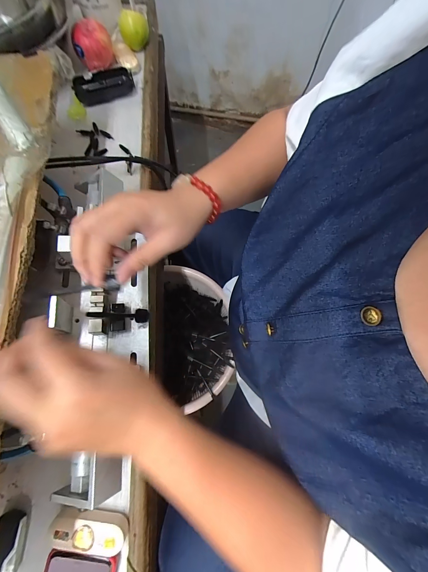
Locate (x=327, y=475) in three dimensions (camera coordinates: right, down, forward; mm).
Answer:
(94, 156, 205)

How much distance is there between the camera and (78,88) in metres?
0.47

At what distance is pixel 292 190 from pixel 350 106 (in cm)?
6.9

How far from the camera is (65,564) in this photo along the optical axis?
27.7 centimetres

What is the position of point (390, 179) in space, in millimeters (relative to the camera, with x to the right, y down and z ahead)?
(122, -74, 173)

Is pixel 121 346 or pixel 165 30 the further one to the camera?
pixel 165 30

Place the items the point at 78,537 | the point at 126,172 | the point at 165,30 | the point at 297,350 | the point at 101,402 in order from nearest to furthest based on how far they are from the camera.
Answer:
the point at 101,402, the point at 297,350, the point at 78,537, the point at 126,172, the point at 165,30

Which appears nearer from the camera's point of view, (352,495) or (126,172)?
(352,495)

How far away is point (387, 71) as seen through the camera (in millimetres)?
169

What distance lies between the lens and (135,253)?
22.7 centimetres

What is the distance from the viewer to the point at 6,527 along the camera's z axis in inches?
11.54

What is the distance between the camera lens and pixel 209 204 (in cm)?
27.1

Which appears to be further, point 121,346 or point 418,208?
point 121,346

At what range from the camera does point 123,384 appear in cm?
20.0

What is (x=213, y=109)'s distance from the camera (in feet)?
4.11

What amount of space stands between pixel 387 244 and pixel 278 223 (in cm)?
9.3

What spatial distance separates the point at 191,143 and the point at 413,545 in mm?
1606

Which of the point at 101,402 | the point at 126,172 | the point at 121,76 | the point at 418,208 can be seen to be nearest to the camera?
the point at 418,208

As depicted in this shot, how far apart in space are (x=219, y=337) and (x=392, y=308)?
1.272 feet

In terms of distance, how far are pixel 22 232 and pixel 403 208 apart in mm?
344

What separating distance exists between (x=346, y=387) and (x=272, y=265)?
0.12 m

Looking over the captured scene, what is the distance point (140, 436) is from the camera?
7.94 inches

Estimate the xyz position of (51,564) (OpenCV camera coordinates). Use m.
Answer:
(-0.181, 0.310, 0.277)
